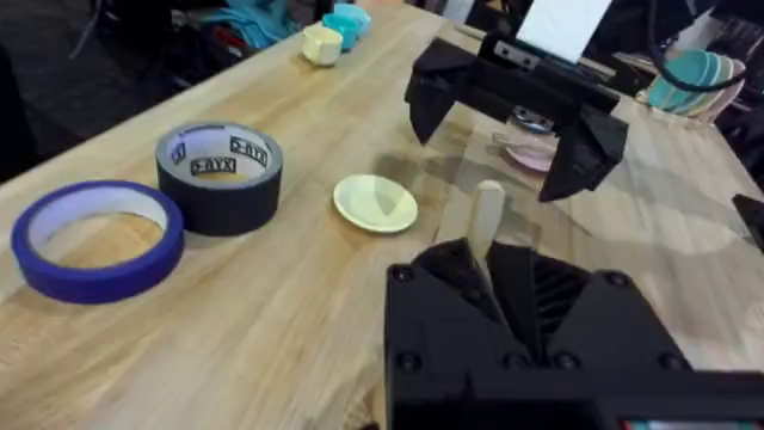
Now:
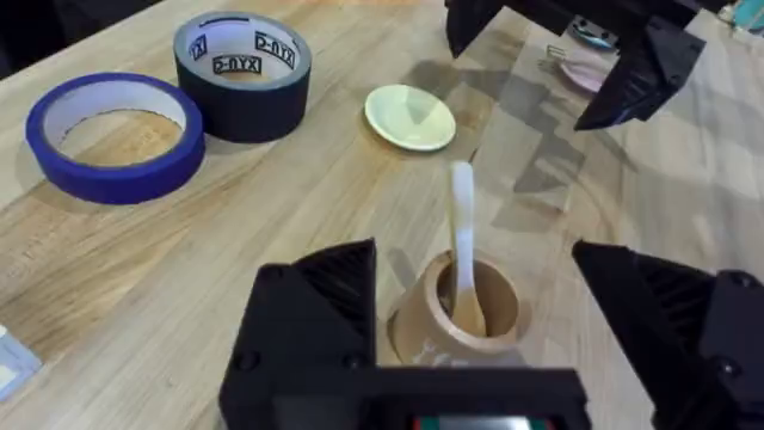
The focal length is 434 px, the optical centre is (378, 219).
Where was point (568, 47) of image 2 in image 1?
[510, 133]
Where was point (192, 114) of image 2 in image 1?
[173, 213]
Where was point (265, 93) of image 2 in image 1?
[241, 191]
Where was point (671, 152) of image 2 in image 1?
[613, 218]
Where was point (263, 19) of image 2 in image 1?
[237, 126]
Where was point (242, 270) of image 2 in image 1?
[223, 358]
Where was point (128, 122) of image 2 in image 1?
[109, 224]
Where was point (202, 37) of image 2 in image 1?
[181, 144]
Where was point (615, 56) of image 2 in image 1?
[554, 138]
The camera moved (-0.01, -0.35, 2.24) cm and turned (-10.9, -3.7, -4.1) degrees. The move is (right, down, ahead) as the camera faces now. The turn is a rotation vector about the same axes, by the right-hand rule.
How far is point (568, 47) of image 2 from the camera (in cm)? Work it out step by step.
Same point in image 1: (510, 133)
Lens distortion: small
With the camera's turn undone = (510, 133) rotated by (10.9, 3.7, 4.1) degrees = (559, 51)
Parallax in x = 559 - 568 = -9 px, too small to triangulate
Depth by eye ≈ 54.3 cm
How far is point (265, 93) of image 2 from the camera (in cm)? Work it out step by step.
Same point in image 1: (241, 191)
Lens distortion: small
With the camera's turn undone = (241, 191) rotated by (10.9, 3.7, 4.1) degrees = (273, 98)
Parallax in x = 273 - 265 = 8 px, too small to triangulate
Depth by eye ≈ 28.7 cm
